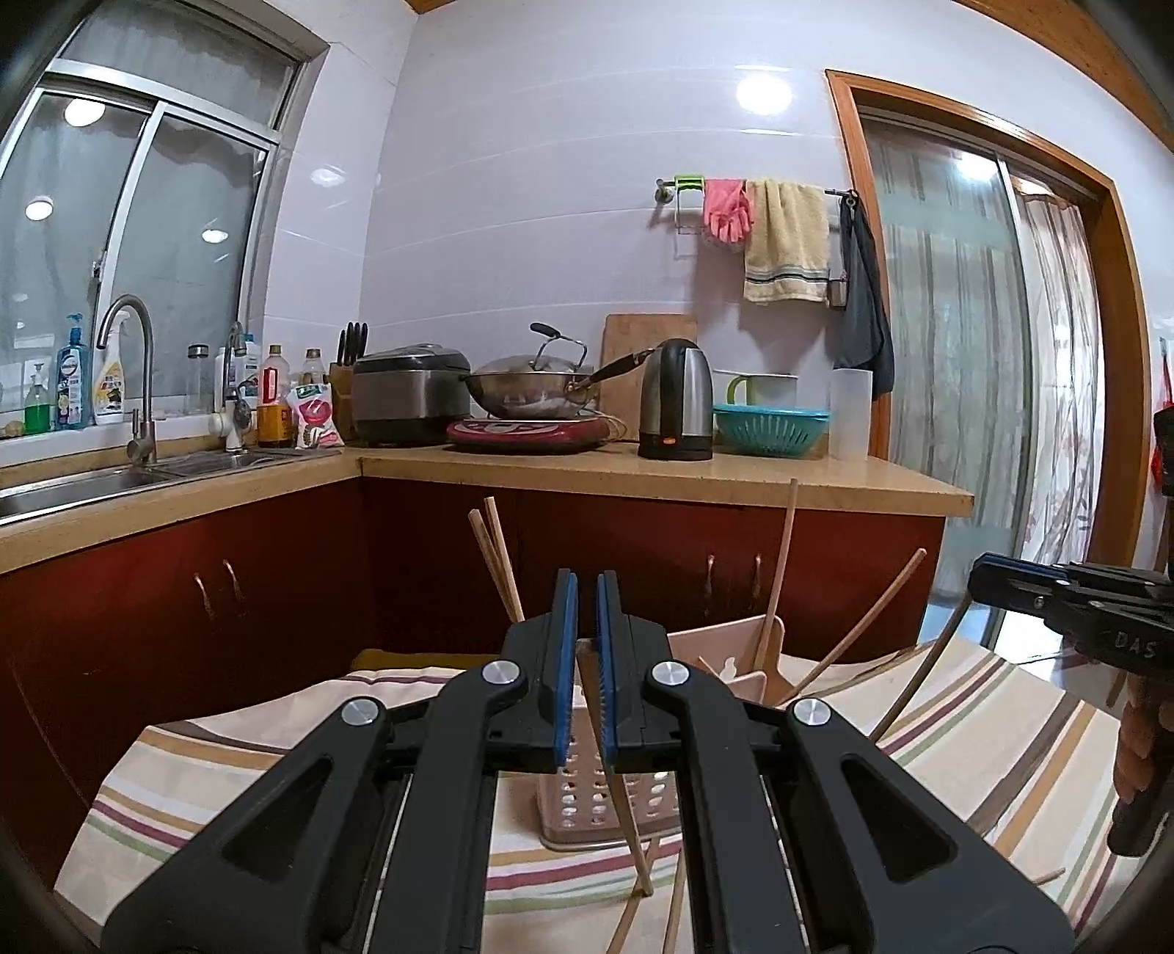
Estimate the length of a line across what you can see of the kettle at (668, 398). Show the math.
Real size ≈ 13.6 cm
Endpoints: (641, 398), (712, 400)
Apparent size = √((712 − 641)² + (400 − 398)²) = 71 px
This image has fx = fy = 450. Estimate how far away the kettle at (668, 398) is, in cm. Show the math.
Distance from the camera = focal length × real size ÷ apparent size = 450 × 13.6 ÷ 71 = 86.2 cm
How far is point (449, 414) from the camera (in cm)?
101.4
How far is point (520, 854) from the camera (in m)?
0.223
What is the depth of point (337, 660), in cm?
74.5
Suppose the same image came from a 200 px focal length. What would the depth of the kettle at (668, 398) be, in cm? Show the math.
Distance from the camera = focal length × real size ÷ apparent size = 200 × 13.6 ÷ 71 = 38.3 cm
